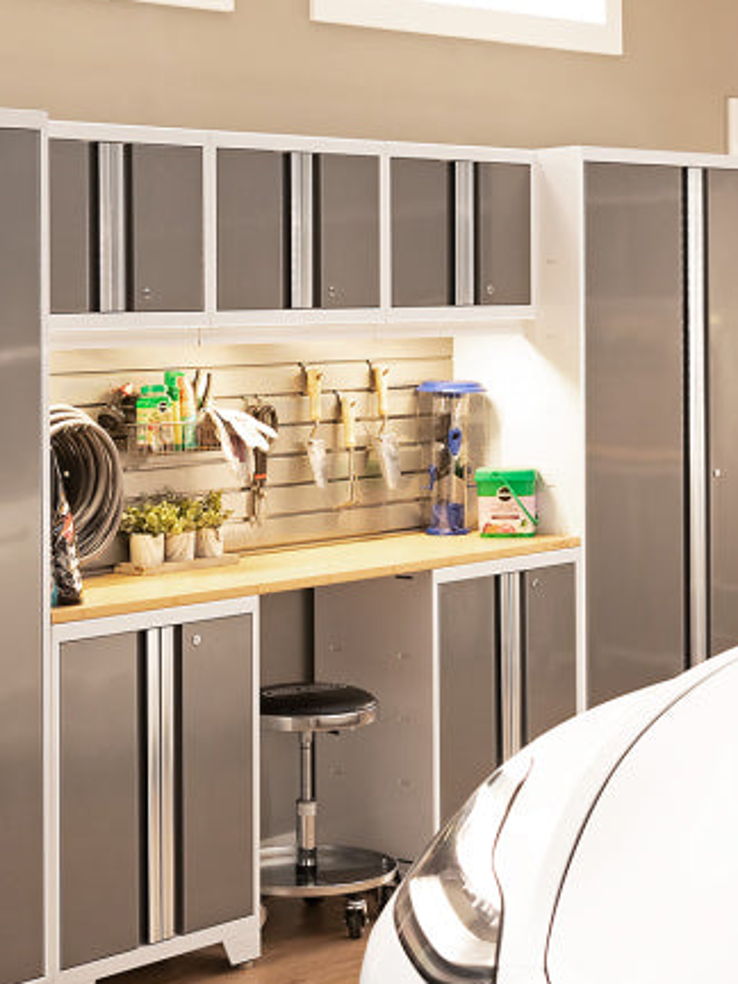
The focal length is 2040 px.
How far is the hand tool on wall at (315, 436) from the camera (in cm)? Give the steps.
Endpoints: (313, 366), (317, 487)
True span: about 29.8 cm
Span in pixels = sqrt((317 - 313)^2 + (487 - 366)^2) = 121 px
Distance = focal length * true span / span in pixels = 2040 * 29.8 / 121 = 502.4 cm
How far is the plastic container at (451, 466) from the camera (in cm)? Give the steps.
Endpoints: (451, 380), (451, 535)
True span: about 39.9 cm
Span in pixels = 535 - 380 = 155 px
Distance = focal length * true span / span in pixels = 2040 * 39.9 / 155 = 525.1 cm
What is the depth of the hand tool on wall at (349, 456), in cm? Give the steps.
Endpoints: (346, 394), (351, 506)
True span: about 28.0 cm
Span in pixels = sqrt((351 - 346)^2 + (506 - 394)^2) = 112 px
Distance = focal length * true span / span in pixels = 2040 * 28.0 / 112 = 510.0 cm
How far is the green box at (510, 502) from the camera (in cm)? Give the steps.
Endpoints: (506, 469), (506, 536)
True span: about 16.8 cm
Span in pixels = 536 - 469 = 67 px
Distance = focal length * true span / span in pixels = 2040 * 16.8 / 67 = 511.5 cm
